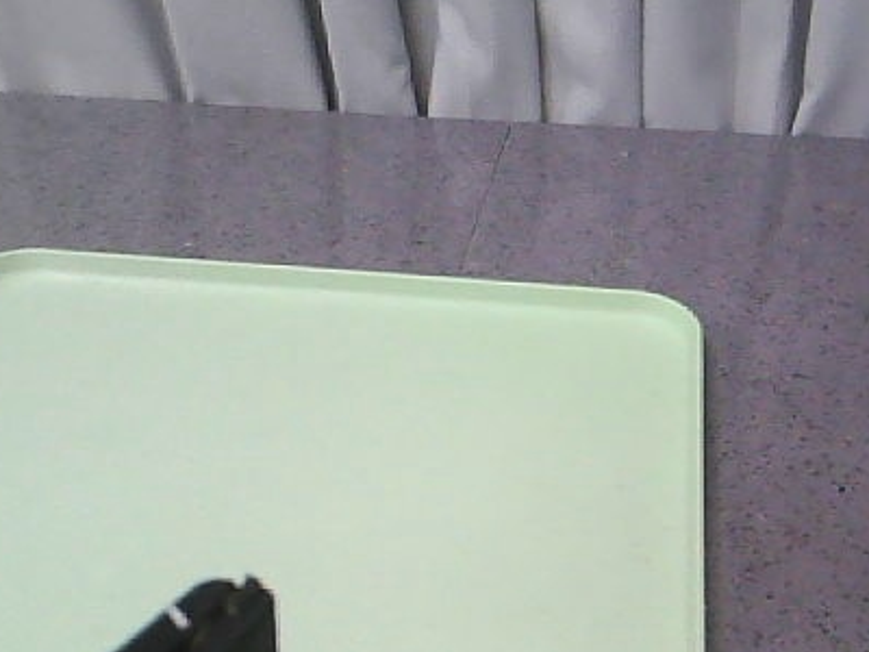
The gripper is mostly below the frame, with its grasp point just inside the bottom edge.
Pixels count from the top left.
What depth does the camera see the green tray at [455, 466] at?
44.4 centimeters
Left or right: which way must the jaws travel to line up with the green tray at [455, 466]?
left
